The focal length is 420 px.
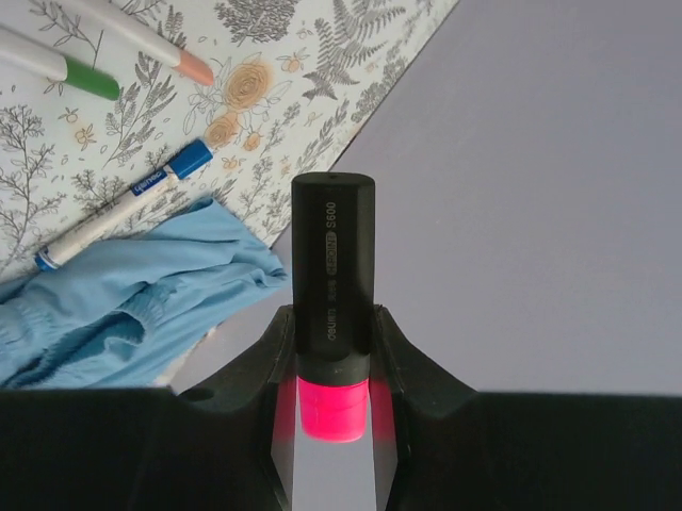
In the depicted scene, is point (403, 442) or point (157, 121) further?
point (157, 121)

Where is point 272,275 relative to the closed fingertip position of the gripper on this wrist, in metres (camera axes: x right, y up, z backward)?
(-0.087, 0.000, -0.388)

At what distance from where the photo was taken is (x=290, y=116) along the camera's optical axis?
0.37m

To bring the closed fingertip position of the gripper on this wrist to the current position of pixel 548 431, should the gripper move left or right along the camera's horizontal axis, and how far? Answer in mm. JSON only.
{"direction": "right", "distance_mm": 17}

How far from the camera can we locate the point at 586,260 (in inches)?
15.88

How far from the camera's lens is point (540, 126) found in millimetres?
415

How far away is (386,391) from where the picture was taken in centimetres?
8.6

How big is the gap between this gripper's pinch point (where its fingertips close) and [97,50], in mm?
197

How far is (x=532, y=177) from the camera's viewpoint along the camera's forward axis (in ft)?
1.38

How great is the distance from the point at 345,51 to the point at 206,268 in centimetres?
24.4

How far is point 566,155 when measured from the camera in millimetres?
406

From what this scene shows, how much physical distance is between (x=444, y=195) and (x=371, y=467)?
1.148 feet

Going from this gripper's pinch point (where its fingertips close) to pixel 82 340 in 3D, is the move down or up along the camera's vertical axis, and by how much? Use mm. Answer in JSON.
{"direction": "down", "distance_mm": 51}

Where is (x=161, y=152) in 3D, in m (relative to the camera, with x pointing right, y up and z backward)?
(-0.130, 0.078, -0.301)

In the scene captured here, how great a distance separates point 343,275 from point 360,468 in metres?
0.48

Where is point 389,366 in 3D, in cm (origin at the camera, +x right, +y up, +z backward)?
(1.0, -2.3, -9.0)

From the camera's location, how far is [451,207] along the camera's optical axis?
0.46 metres

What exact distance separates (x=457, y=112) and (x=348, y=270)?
383mm

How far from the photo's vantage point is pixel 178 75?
26.4 cm

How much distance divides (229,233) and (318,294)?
0.31 meters

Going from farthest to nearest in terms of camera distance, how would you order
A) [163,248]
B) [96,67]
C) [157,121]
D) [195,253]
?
1. [195,253]
2. [163,248]
3. [157,121]
4. [96,67]

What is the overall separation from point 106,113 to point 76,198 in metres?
0.07

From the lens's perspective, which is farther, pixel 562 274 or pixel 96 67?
pixel 562 274

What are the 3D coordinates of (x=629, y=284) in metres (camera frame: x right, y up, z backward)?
(0.269, -0.023, -0.388)

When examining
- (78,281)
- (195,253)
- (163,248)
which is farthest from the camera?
(195,253)

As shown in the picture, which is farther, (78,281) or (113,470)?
(78,281)

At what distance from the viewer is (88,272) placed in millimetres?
304
